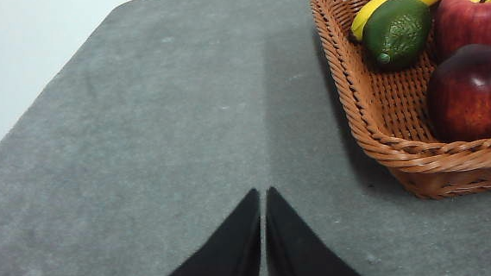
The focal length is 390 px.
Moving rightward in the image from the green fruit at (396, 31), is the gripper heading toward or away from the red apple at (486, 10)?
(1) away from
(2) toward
(2) toward
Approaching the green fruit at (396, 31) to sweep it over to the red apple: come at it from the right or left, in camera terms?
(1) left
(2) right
(1) left
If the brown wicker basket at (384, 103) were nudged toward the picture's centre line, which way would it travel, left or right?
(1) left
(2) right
(1) left
